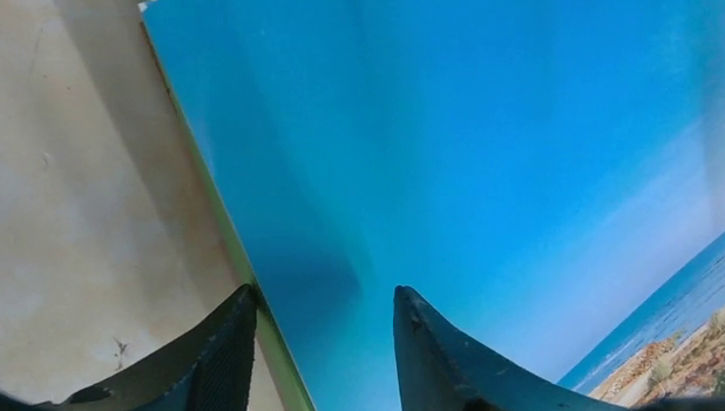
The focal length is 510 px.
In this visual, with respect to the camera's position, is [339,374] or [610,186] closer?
[339,374]

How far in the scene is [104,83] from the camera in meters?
0.136

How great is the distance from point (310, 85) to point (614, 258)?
0.176 meters

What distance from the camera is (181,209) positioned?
151 millimetres

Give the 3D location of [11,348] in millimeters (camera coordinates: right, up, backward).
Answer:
(-99, -40, -133)

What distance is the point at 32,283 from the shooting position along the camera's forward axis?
0.437 ft

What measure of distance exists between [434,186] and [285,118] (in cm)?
6.3

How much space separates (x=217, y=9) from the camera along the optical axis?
137 mm

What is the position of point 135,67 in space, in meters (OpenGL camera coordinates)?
(-0.064, 0.038, -0.139)

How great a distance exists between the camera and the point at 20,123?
127 mm

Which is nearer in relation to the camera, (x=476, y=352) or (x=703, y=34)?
(x=476, y=352)

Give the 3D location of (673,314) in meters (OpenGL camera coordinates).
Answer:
(0.176, -0.062, -0.294)

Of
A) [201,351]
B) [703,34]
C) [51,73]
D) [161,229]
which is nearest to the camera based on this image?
[201,351]

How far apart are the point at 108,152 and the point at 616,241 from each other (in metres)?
0.223

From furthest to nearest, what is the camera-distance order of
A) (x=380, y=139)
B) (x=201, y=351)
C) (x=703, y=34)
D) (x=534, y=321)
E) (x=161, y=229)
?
1. (x=703, y=34)
2. (x=534, y=321)
3. (x=380, y=139)
4. (x=161, y=229)
5. (x=201, y=351)

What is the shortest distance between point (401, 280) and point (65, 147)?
0.116 meters

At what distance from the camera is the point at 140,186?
0.473ft

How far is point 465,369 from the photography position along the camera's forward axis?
86mm

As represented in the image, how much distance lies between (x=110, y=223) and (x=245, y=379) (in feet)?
0.202

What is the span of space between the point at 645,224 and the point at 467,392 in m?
0.223

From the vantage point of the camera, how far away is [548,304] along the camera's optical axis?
0.228 metres

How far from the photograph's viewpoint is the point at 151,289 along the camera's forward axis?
15.0cm

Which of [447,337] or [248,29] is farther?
[248,29]
